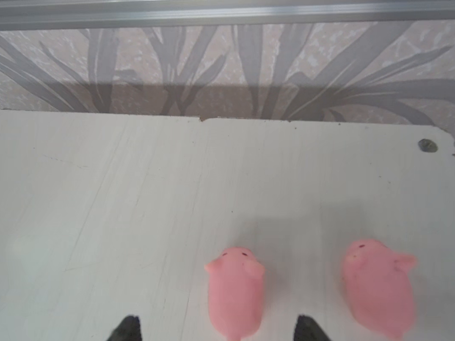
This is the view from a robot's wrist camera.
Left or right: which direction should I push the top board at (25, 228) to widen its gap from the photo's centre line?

left

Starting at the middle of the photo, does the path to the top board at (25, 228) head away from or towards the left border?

towards

